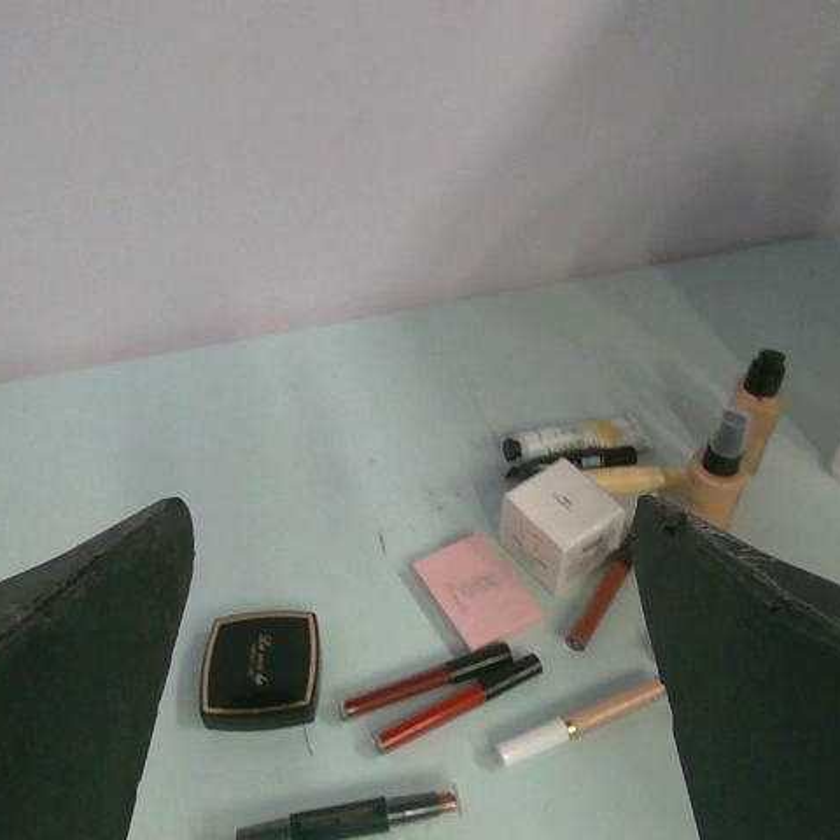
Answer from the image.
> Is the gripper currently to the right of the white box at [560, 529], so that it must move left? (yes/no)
No
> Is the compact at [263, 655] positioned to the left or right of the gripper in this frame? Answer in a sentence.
To bring the tool in line with the compact at [263, 655], nudge it left.
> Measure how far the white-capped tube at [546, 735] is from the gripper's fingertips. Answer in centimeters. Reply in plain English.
Straight-line range from the fingertips to the white-capped tube at [546, 735]: 30.0 centimeters.
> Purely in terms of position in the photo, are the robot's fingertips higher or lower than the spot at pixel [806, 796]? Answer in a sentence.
In the photo, the robot's fingertips appear higher than the spot at pixel [806, 796].
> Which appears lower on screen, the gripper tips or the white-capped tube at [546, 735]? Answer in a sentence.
In the image, the white-capped tube at [546, 735] appears lower than the gripper tips.
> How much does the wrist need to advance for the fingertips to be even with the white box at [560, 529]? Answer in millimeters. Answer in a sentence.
Ignoring sideways offset, the white box at [560, 529] is ahead of the fingertips along the gripper's pointing direction by 160 millimeters.
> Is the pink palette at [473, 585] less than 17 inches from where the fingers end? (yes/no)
Yes
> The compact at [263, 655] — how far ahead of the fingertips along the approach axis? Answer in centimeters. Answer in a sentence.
Measured along the approach axis, the fingertips are short of the compact at [263, 655] by 9.0 centimeters.
